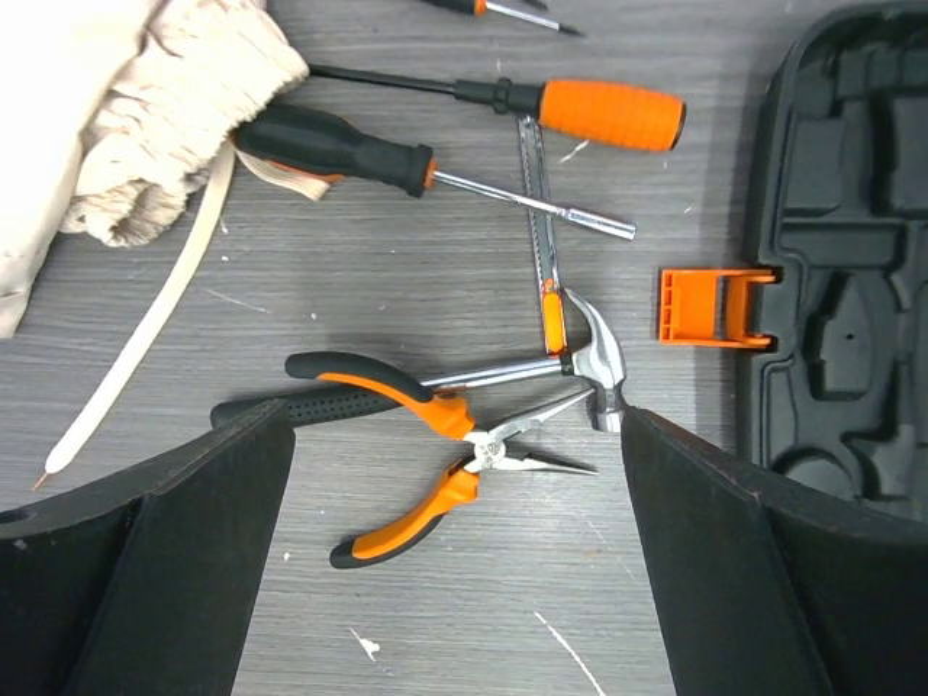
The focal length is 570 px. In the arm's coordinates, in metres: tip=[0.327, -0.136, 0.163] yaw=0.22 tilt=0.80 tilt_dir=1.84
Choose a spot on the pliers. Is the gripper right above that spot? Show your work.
Pliers: at (445, 412)
Going straight down, the gripper lands at: (471, 360)
Gap right in the picture: about -0.011 m
Gap up in the picture: about -0.022 m
Picture right, in the arm's axes = (cos(yaw), sin(yaw)) = (cos(0.22), sin(0.22)) = (0.976, 0.218)
Picture up, in the arm's axes = (-sin(yaw), cos(yaw)) = (-0.218, 0.976)
Move = gap right * picture right + gap up * picture up = -0.011 * (0.976, 0.218) + (-0.022) * (-0.218, 0.976) = (-0.006, -0.024) m
Target = tip + move = (0.327, -0.136) + (-0.006, -0.024) = (0.321, -0.160) m
Length of the move = sqrt((-0.006)^2 + (-0.024)^2) = 0.025 m
Lined up (within 0.02 m)? 0.025 >= 0.02, so no
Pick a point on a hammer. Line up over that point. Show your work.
Hammer: at (598, 361)
Going straight down, the gripper lands at: (471, 360)
Gap right in the picture: about 0.062 m
Gap up in the picture: about 0.002 m
Picture right, in the arm's axes = (cos(yaw), sin(yaw)) = (cos(0.22), sin(0.22)) = (0.976, 0.218)
Picture up, in the arm's axes = (-sin(yaw), cos(yaw)) = (-0.218, 0.976)
Move = gap right * picture right + gap up * picture up = 0.062 * (0.976, 0.218) + 0.002 * (-0.218, 0.976) = (0.060, 0.015) m
Target = tip + move = (0.327, -0.136) + (0.060, 0.015) = (0.387, -0.121) m
Length of the move = sqrt(0.060^2 + 0.015^2) = 0.062 m
Lined up already (within 0.02 m)? 0.062 >= 0.02, so no
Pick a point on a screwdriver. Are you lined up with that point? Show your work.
Screwdriver: at (316, 144)
Going straight down, the gripper lands at: (471, 360)
Gap right in the picture: about -0.070 m
Gap up in the picture: about 0.101 m
Picture right, in the arm's axes = (cos(yaw), sin(yaw)) = (cos(0.22), sin(0.22)) = (0.976, 0.218)
Picture up, in the arm's axes = (-sin(yaw), cos(yaw)) = (-0.218, 0.976)
Move = gap right * picture right + gap up * picture up = -0.070 * (0.976, 0.218) + 0.101 * (-0.218, 0.976) = (-0.090, 0.083) m
Target = tip + move = (0.327, -0.136) + (-0.090, 0.083) = (0.237, -0.053) m
Length of the move = sqrt((-0.090)^2 + 0.083^2) = 0.122 m
Lined up (within 0.02 m)? 0.122 >= 0.02, so no
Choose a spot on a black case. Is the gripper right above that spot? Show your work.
Black case: at (833, 413)
Going straight down, the gripper lands at: (471, 360)
Gap right in the picture: about 0.174 m
Gap up in the picture: about -0.022 m
Picture right, in the arm's axes = (cos(yaw), sin(yaw)) = (cos(0.22), sin(0.22)) = (0.976, 0.218)
Picture up, in the arm's axes = (-sin(yaw), cos(yaw)) = (-0.218, 0.976)
Move = gap right * picture right + gap up * picture up = 0.174 * (0.976, 0.218) + (-0.022) * (-0.218, 0.976) = (0.175, 0.016) m
Target = tip + move = (0.327, -0.136) + (0.175, 0.016) = (0.502, -0.120) m
Length of the move = sqrt(0.175^2 + 0.016^2) = 0.176 m
Lined up (within 0.02 m)? 0.176 >= 0.02, so no
